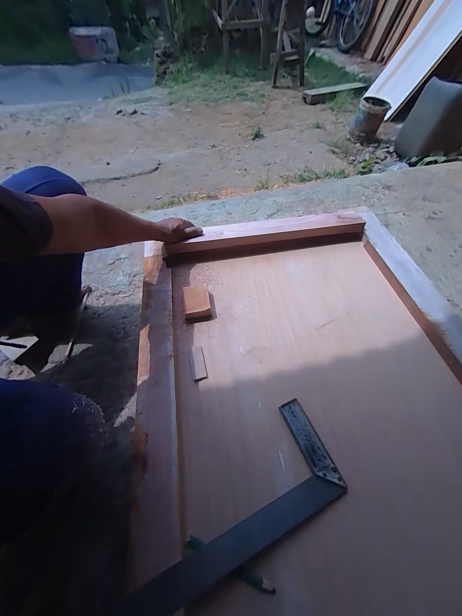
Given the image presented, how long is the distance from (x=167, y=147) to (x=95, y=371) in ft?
5.438

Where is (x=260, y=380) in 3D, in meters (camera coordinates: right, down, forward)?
(0.063, 0.156, 0.478)

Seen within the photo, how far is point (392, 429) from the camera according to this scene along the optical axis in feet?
1.407

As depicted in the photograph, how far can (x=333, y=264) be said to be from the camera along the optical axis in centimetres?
65.5

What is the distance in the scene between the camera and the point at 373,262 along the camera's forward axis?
64.2cm

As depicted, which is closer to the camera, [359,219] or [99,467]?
[99,467]

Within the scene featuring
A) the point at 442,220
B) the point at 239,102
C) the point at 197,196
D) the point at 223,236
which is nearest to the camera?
the point at 223,236

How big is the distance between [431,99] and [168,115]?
1878 millimetres

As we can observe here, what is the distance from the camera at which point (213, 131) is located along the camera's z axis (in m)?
1.729

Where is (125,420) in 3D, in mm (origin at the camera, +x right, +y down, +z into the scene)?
(-240, 256, 506)

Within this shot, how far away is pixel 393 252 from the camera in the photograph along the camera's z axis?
2.077 ft

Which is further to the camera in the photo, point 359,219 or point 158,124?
point 158,124

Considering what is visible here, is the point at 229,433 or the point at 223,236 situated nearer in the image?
the point at 229,433

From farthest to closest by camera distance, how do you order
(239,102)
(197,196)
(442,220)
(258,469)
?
(239,102) > (197,196) > (442,220) > (258,469)

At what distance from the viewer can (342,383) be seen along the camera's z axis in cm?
47.6

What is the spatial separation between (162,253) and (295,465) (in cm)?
59.9

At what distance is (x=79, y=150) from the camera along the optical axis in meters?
1.660

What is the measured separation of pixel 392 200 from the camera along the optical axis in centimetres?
92.3

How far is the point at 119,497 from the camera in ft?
1.386

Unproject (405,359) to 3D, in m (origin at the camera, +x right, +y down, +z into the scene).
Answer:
(0.382, 0.114, 0.488)

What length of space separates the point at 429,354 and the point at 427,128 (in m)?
1.483

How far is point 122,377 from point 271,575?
0.458m

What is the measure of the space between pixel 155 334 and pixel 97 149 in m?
1.860
